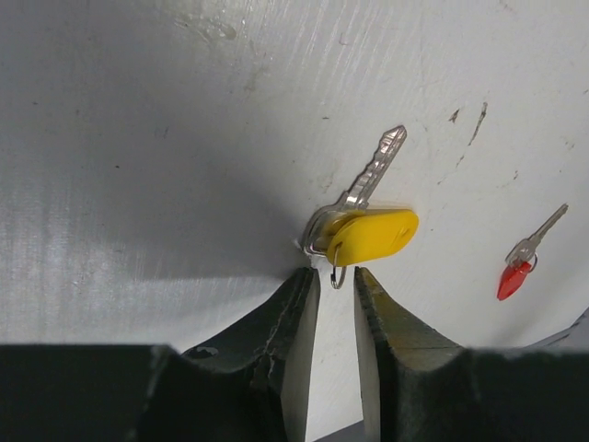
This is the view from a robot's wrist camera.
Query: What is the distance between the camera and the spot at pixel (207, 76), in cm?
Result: 8.3
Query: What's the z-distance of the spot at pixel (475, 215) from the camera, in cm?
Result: 16.9
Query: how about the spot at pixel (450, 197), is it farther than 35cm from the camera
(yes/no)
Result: No.
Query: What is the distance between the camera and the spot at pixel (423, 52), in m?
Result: 0.103
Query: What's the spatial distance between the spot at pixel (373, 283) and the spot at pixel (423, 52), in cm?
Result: 6.6
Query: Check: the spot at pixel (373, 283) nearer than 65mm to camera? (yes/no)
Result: No.
